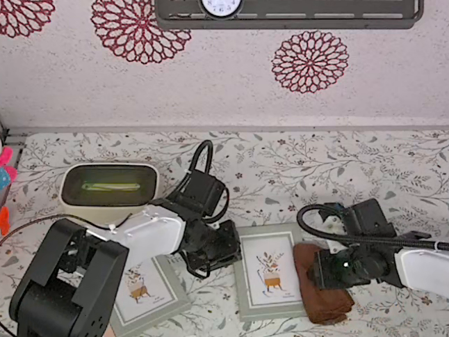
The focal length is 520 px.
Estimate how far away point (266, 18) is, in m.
0.961
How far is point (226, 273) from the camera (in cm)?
99.9
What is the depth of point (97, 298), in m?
0.541
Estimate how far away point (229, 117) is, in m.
1.270
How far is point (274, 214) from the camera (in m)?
1.088
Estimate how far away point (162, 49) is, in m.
1.115
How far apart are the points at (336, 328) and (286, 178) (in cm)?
35.7
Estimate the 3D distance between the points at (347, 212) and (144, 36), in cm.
57.6
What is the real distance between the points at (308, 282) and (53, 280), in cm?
50.9
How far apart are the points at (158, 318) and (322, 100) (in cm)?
64.2
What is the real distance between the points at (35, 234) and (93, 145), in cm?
26.1
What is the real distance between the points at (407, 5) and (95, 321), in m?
0.784
